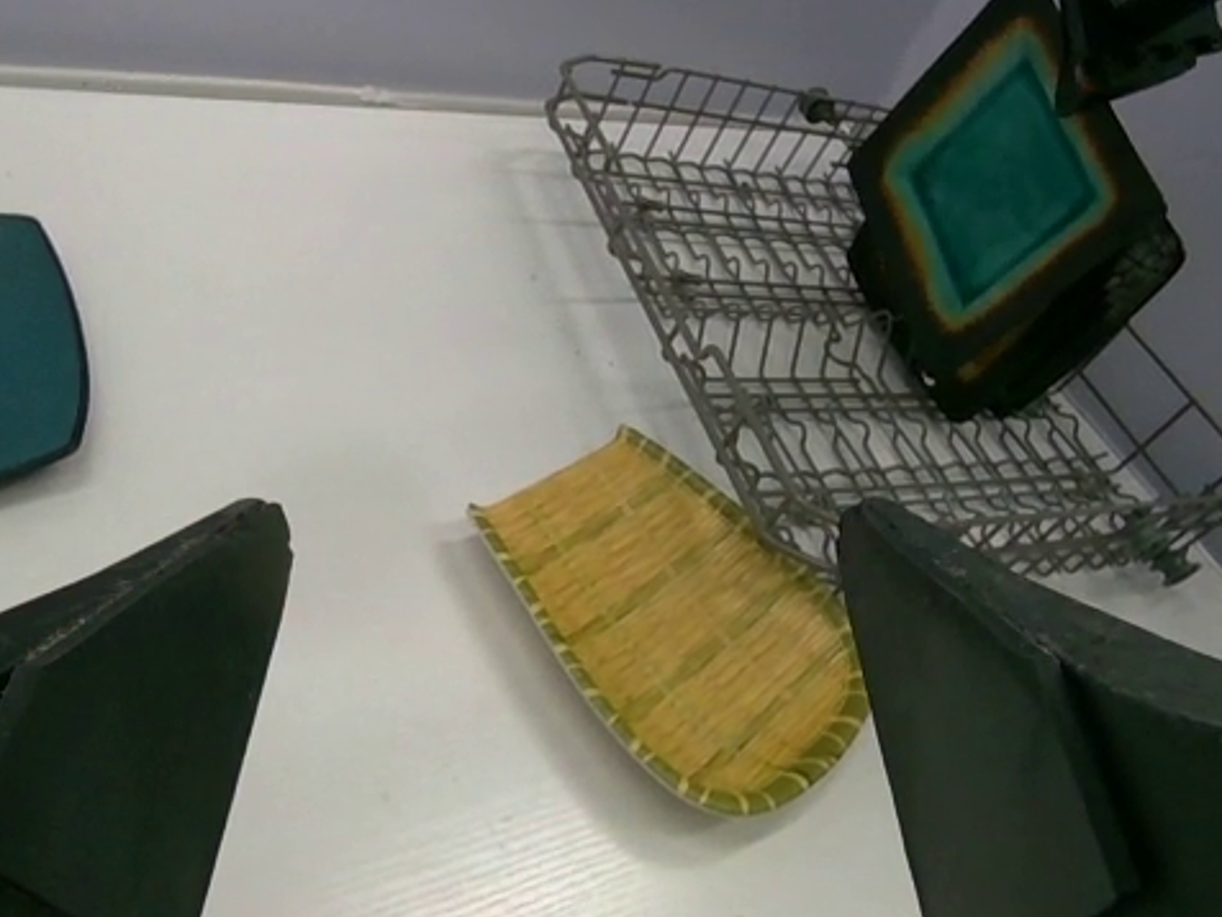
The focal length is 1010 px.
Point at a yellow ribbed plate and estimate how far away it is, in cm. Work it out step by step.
Pixel: (702, 643)
Endpoints: (560, 470), (819, 776)
Span in the image = sqrt((819 - 560)^2 + (776 - 470)^2) = 401 px
Physical span: about 20.4 cm
Distance = focal length * physical span / span in the image = 1010 * 20.4 / 401 = 51.4 cm
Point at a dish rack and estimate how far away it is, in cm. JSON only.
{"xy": [712, 175], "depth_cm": 87.9}
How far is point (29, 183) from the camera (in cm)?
58.5
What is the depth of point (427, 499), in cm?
54.0
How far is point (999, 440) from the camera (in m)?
0.774
